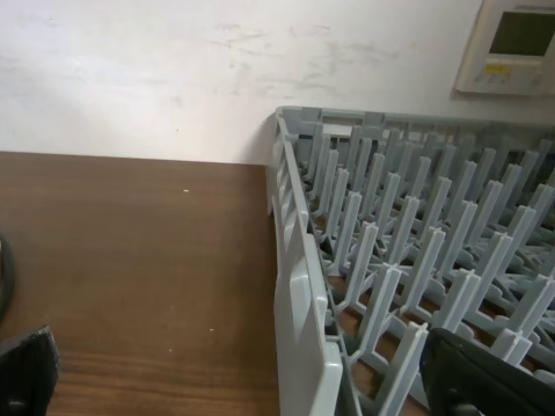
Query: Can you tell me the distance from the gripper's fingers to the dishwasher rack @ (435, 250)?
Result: I estimate 0.263 m.
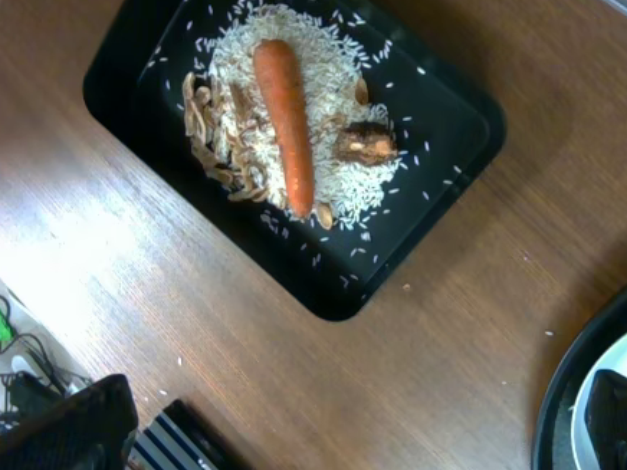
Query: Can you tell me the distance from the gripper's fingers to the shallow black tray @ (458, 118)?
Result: I estimate 0.262 m.
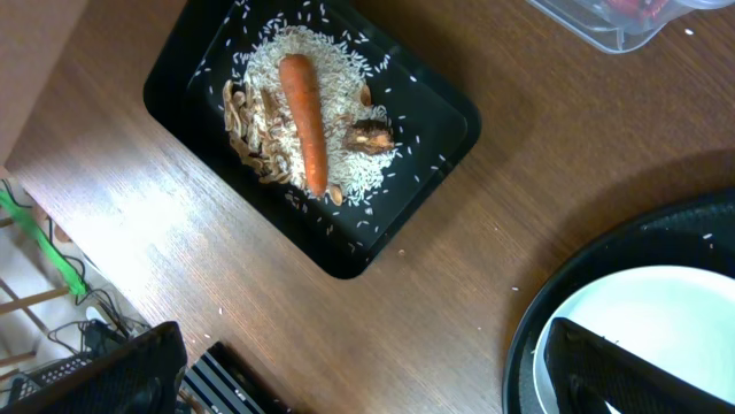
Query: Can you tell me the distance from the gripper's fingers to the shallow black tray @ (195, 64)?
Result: I estimate 0.370 m.
